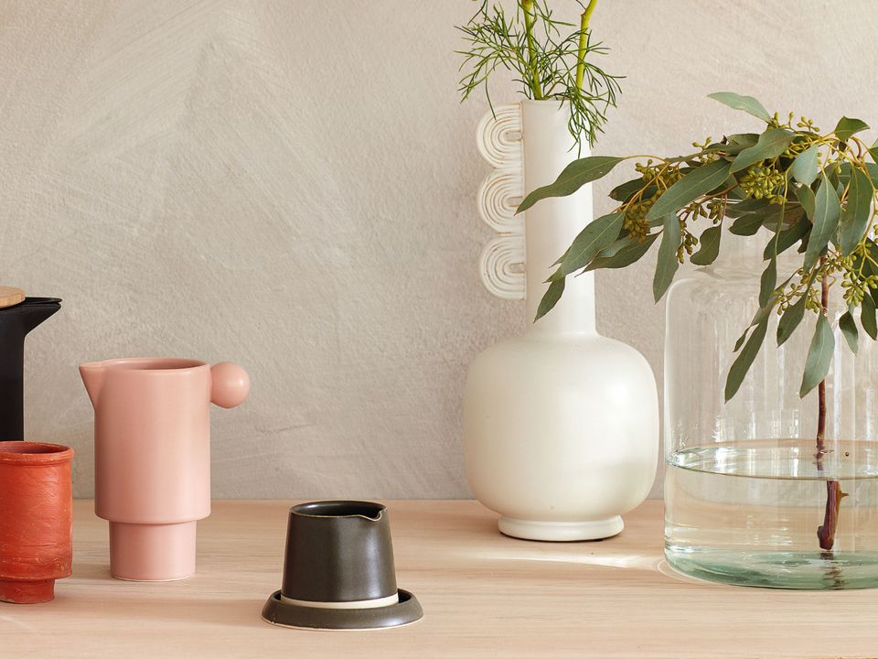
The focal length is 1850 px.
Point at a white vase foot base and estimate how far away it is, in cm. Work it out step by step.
Pixel: (561, 529)
Opposite edges: (500, 529), (624, 525)
Apparent size = sqrt((624 - 500)^2 + (529 - 525)^2) = 124 px
Real size ≈ 9.2 cm
Distance from the camera = focal length * real size / apparent size = 1850 * 9.2 / 124 = 137.3 cm
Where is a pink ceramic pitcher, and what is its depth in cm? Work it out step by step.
Pixel: (155, 457)
Opposite edges: (144, 580), (165, 358)
Apparent size = sqrt((165 - 144)^2 + (580 - 358)^2) = 223 px
Real size ≈ 15.3 cm
Distance from the camera = focal length * real size / apparent size = 1850 * 15.3 / 223 = 126.9 cm
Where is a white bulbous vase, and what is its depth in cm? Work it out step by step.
Pixel: (557, 368)
Opposite edges: (522, 104), (572, 537)
Apparent size = sqrt((572 - 522)^2 + (537 - 104)^2) = 436 px
Real size ≈ 32.3 cm
Distance from the camera = focal length * real size / apparent size = 1850 * 32.3 / 436 = 137.1 cm
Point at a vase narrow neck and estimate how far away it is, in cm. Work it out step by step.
Pixel: (554, 221)
Opposite edges: (544, 101), (563, 333)
Apparent size = sqrt((563 - 544)^2 + (333 - 101)^2) = 233 px
Real size ≈ 17.4 cm
Distance from the camera = focal length * real size / apparent size = 1850 * 17.4 / 233 = 138.2 cm
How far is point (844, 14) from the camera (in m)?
1.515
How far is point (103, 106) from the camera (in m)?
1.522
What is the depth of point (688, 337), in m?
1.330
